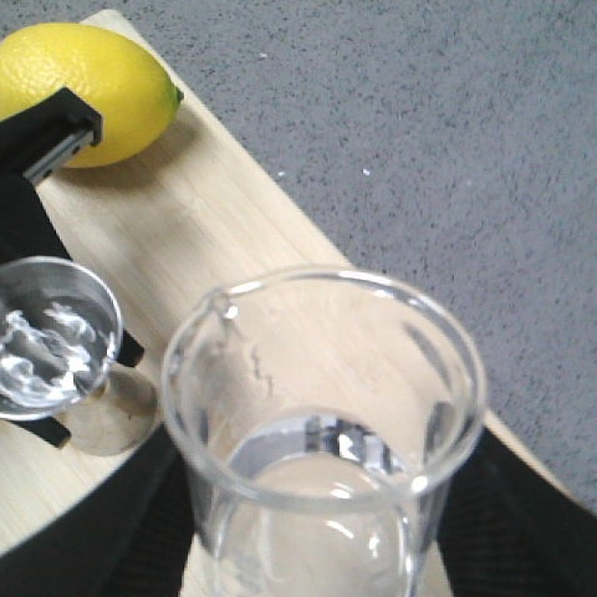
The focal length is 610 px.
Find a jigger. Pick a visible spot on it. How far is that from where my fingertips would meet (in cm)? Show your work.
Where the fingertips would meet: pixel (328, 450), depth: about 11.7 cm
Jigger: pixel (35, 342), depth: about 17.9 cm
Forward = object depth - fingertip depth = 17.9 - 11.7 = 6.2 cm
Right of the fingertips: about -8.5 cm
Down from the fingertips: about -1.5 cm
Total distance = sqrt(forward^2 + right^2 + down^2) = sqrt(6.2^2 + (-8.5)^2 + (-1.5)^2) = 10.6 cm
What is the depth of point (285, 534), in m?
0.109
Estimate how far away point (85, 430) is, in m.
0.231
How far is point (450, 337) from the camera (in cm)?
11.2
